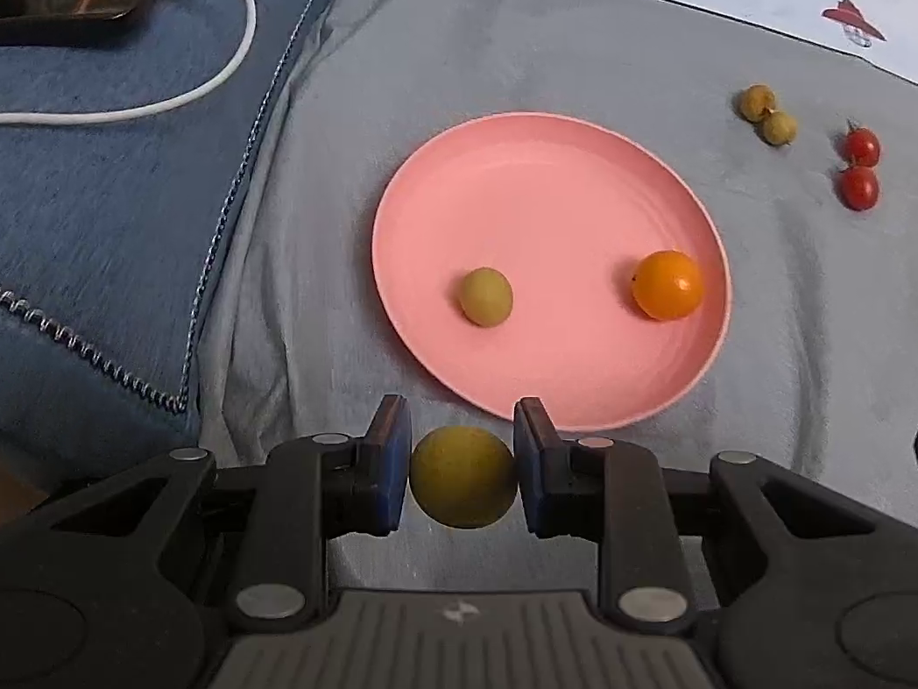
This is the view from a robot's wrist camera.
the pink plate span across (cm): 20
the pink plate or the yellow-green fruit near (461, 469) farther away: pink plate
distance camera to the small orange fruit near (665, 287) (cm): 34
